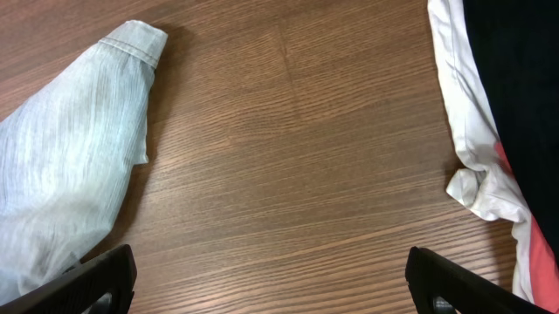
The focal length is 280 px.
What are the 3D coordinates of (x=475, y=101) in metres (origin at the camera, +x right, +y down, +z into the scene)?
(0.178, -0.049, 0.252)

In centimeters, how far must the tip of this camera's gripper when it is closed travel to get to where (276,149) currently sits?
19.3

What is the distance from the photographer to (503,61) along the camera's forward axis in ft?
0.753

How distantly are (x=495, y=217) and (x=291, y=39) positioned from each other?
25.0cm

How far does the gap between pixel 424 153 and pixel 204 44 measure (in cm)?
23.9

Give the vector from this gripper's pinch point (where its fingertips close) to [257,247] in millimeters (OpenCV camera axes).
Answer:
(-20, 60, 199)

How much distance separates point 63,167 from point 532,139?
44.0 cm

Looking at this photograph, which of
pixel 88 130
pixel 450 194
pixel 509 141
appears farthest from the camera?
pixel 88 130

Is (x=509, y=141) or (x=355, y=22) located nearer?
(x=509, y=141)

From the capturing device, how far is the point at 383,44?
0.867ft

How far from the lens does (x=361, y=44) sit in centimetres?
26.7

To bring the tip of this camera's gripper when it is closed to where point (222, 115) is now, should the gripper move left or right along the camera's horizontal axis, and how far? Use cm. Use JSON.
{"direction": "left", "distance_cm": 5.5}

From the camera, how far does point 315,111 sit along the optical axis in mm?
276

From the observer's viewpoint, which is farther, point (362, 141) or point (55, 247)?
point (55, 247)

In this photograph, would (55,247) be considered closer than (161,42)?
No

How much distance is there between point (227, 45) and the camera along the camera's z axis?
0.924ft

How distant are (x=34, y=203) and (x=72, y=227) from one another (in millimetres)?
58

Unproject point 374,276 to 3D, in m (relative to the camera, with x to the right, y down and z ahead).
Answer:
(0.097, 0.121, 0.282)

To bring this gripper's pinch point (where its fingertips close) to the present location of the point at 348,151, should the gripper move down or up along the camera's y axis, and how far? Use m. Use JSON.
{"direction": "up", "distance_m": 0.039}

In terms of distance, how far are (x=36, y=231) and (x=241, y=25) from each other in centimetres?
31.3

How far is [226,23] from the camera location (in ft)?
0.919

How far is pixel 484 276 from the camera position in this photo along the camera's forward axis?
26.9 centimetres

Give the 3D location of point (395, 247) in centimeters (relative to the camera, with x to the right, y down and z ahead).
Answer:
(11.6, 9.0, 27.7)

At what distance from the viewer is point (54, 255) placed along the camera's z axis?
30.0cm

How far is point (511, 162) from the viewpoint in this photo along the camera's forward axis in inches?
9.15

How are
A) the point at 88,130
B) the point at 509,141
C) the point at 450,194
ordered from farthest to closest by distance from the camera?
the point at 88,130
the point at 450,194
the point at 509,141

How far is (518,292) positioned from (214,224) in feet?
0.963
